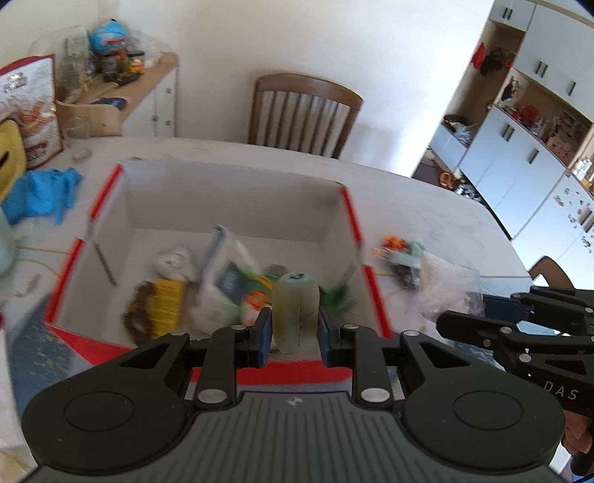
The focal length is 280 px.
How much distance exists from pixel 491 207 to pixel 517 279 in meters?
2.05

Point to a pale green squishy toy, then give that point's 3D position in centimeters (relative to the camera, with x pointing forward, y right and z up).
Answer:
(296, 308), at (13.9, 0.1, -3.1)

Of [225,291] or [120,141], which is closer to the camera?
[225,291]

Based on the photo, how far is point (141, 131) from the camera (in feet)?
2.11

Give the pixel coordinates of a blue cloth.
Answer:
(40, 191)

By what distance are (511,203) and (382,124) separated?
5.083ft

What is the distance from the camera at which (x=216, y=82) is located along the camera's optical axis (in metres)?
0.98

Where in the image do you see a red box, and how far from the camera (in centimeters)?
(356, 222), 29.4 centimeters

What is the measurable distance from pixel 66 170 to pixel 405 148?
4.862ft

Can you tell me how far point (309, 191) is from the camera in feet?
1.11

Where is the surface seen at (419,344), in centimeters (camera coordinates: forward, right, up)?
(8.6, 4.4, -3.4)

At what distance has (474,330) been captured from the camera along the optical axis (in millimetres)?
135

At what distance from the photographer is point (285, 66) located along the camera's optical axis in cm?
96.8

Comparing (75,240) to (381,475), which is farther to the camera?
(75,240)

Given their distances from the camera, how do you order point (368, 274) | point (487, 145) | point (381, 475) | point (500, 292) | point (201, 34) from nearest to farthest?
point (381, 475) → point (368, 274) → point (500, 292) → point (201, 34) → point (487, 145)

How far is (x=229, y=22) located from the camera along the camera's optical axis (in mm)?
783

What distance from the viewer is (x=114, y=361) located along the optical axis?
67 millimetres

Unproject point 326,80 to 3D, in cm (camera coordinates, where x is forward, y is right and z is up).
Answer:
(98.4, 13.2, 68.2)

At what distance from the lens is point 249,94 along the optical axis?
1.04m

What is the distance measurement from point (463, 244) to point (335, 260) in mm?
368
